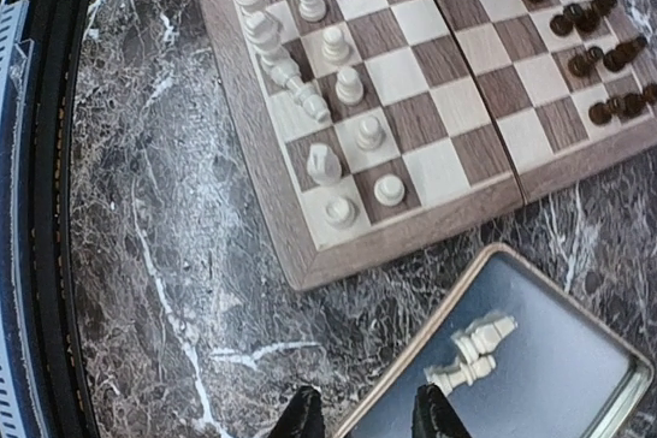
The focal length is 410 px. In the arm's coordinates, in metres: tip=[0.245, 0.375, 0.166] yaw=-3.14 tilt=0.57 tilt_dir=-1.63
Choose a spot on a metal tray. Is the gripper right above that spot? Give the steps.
Metal tray: at (566, 383)
Where the gripper would land: (359, 310)
Error right in the picture ≈ 0.141 m
Error up in the picture ≈ -0.059 m
Picture right, in the arm's axes = (cos(yaw), sin(yaw)) = (cos(-3.14), sin(-3.14)) = (-1.000, -0.002)
Picture up, in the arm's axes = (-sin(yaw), cos(yaw)) = (0.002, -1.000)
Move = error right × picture right + error up × picture up = 0.141 × (-1.000, -0.002) + (-0.059) × (0.002, -1.000) = (-0.141, 0.059) m
Target = tip + move = (0.245, 0.375) + (-0.141, 0.059) = (0.104, 0.434) m
Length of the move = √((-0.141)² + 0.059²) = 0.153 m
Lined up (within 0.02 m)? 0.153 ≥ 0.02, so no
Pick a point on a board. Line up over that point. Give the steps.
Board: at (459, 60)
Where the gripper would land: (359, 310)
Error right in the picture ≈ 0.060 m
Error up in the picture ≈ 0.149 m
Picture right, in the arm's axes = (cos(yaw), sin(yaw)) = (cos(-3.14), sin(-3.14)) = (-1.000, -0.002)
Picture up, in the arm's axes = (-sin(yaw), cos(yaw)) = (0.002, -1.000)
Move = error right × picture right + error up × picture up = 0.060 × (-1.000, -0.002) + 0.149 × (0.002, -1.000) = (-0.060, -0.149) m
Target = tip + move = (0.245, 0.375) + (-0.060, -0.149) = (0.185, 0.226) m
Length of the move = √((-0.060)² + (-0.149)²) = 0.161 m
Lined up already (within 0.02 m)? 0.161 ≥ 0.02, so no
